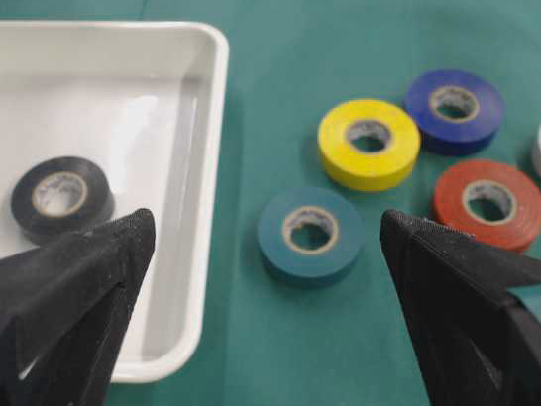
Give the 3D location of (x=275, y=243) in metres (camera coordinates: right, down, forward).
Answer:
(0.004, 0.027, 0.424)

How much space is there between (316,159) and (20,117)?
0.245 meters

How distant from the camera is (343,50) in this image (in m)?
0.556

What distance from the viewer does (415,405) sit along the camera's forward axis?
1.248ft

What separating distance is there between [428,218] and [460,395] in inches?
13.39

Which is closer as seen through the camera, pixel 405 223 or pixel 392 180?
pixel 405 223

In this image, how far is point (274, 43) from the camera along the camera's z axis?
563 millimetres

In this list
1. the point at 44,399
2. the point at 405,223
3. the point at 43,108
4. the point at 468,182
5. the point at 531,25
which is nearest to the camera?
the point at 44,399

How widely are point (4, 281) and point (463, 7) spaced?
1.866 feet

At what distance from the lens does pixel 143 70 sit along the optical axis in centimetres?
53.4

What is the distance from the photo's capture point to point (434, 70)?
0.513 meters

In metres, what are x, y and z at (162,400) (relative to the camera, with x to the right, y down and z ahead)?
(-0.065, 0.120, 0.383)

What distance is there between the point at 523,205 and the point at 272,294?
0.183 metres

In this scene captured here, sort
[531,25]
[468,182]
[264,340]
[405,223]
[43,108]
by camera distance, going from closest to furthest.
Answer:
[405,223]
[264,340]
[468,182]
[43,108]
[531,25]

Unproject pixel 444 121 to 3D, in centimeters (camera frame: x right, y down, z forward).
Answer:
(13.3, -6.2, 48.2)

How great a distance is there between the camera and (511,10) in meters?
0.588

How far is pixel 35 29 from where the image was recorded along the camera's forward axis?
1.674 ft

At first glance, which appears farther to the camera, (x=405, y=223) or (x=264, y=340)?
(x=264, y=340)

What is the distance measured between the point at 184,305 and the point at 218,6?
323 mm

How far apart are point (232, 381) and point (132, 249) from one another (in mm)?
264

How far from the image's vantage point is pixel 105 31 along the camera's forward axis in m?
0.509

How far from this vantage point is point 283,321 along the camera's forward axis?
41.2 centimetres
